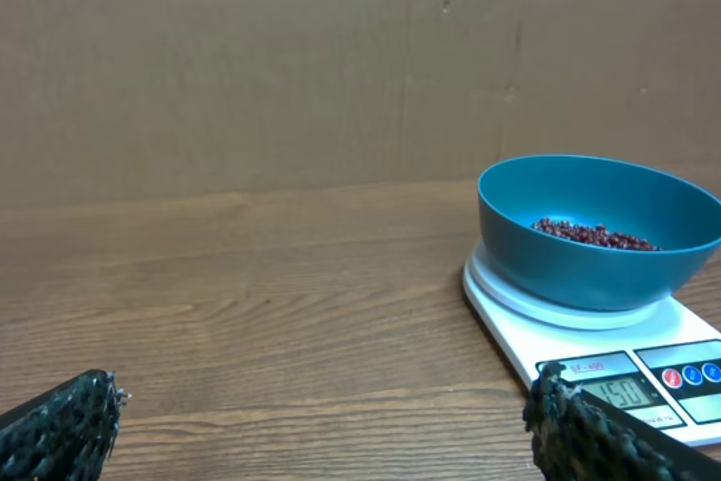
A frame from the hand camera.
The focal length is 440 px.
Question: What's the lateral misalignment of the scale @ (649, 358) relative to the jaws?
A: right by 0.222 metres
B: left by 0.222 metres
Answer: A: right by 0.222 metres

Question: What's the remaining forward stroke to the bowl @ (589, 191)?
A: 0.309 metres
B: 0.121 metres
C: 0.193 metres
Answer: A: 0.309 metres

Question: For alignment with the display, what lateral step should the arm take?
A: left by 0.188 metres
B: right by 0.188 metres
Answer: B: right by 0.188 metres

Question: How far ahead of your fingertips is the scale, counting only the way the gripper faces?
A: 0.101 metres
B: 0.063 metres
C: 0.255 metres
D: 0.160 metres
Answer: D: 0.160 metres

Question: How far does the arm still need to advance before the fingertips are even with the display?
A: 0.292 metres
B: 0.136 metres
Answer: B: 0.136 metres

Question: Which way, and how far, should the hand shift sideways to be centered on the bowl?
A: right by 0.242 metres
B: left by 0.242 metres
Answer: A: right by 0.242 metres

